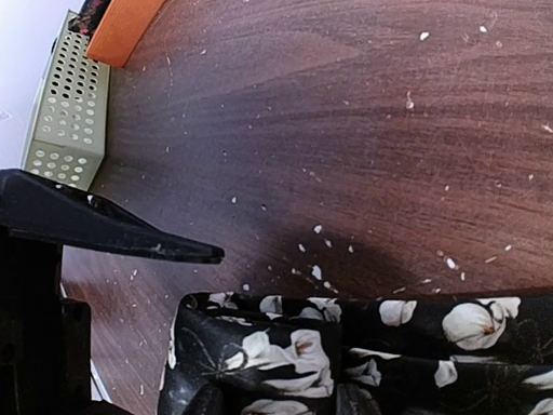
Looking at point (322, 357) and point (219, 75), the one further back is point (219, 75).
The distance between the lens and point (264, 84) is 16.9 centimeters.
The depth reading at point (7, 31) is 50.4 centimeters.
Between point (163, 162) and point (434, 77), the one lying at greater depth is point (163, 162).
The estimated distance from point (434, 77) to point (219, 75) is 13.4 centimeters.
